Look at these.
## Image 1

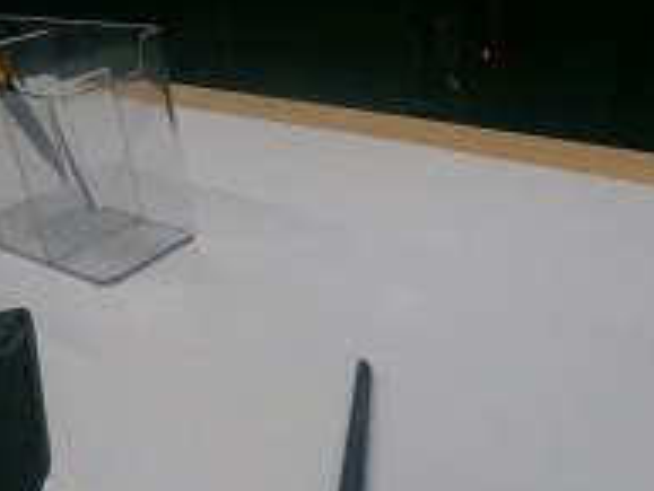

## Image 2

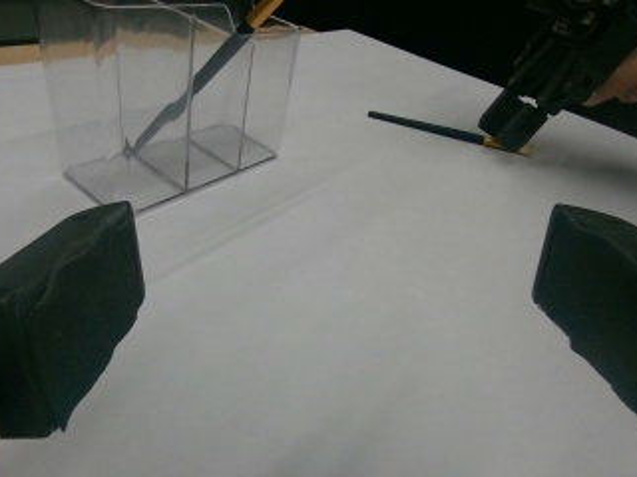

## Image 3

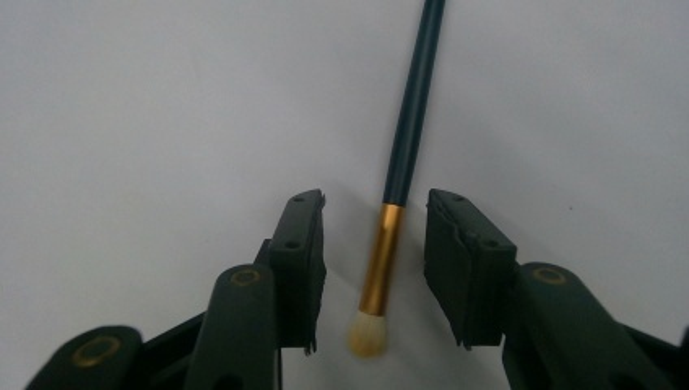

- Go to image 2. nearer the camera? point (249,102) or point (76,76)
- Point (76,76).
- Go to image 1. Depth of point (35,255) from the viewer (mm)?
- 355 millimeters, roughly.
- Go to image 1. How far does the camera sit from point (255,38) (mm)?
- Point (255,38) sits about 1544 millimeters away.
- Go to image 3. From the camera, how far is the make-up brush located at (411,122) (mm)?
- Approximately 113 millimeters.
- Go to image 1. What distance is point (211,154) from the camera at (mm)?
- 476 millimeters from the camera.
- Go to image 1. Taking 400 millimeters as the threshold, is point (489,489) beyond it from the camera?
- nope
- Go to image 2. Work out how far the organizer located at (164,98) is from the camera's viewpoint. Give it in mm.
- About 202 millimeters from the camera.
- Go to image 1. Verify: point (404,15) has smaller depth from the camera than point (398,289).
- nope
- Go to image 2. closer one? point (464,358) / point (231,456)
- It's point (231,456).
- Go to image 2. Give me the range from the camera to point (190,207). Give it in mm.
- I'd say 241 millimeters.
